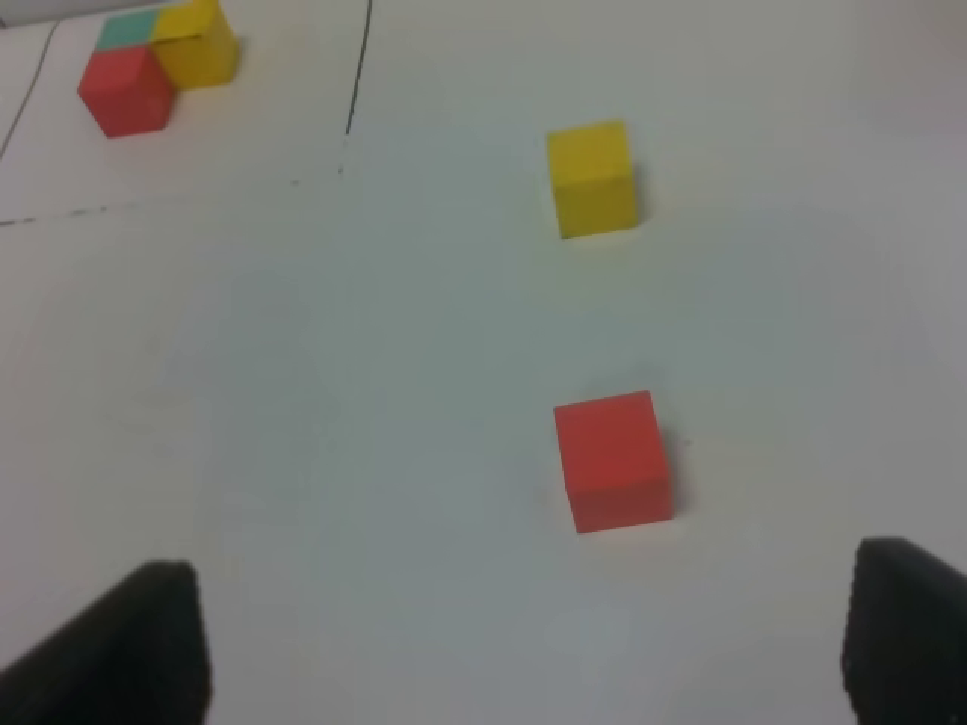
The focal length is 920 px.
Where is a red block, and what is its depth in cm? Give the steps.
Pixel: (609, 438)
Edges: (602, 400), (625, 524)
Apparent size = √((625 − 602)² + (524 − 400)²) = 126 px
Physical size ≈ 5.2 cm
Distance = focal length × physical size / apparent size = 920 × 5.2 / 126 = 38.0 cm
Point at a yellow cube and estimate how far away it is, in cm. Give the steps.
Pixel: (593, 174)
Edges: (584, 127), (601, 231)
Apparent size = √((601 − 584)² + (231 − 127)²) = 105 px
Physical size ≈ 5.4 cm
Distance = focal length × physical size / apparent size = 920 × 5.4 / 105 = 47.3 cm
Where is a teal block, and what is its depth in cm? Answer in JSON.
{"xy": [126, 30], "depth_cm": 61.3}
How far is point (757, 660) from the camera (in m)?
0.345
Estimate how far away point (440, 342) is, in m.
0.460
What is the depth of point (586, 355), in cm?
44.2
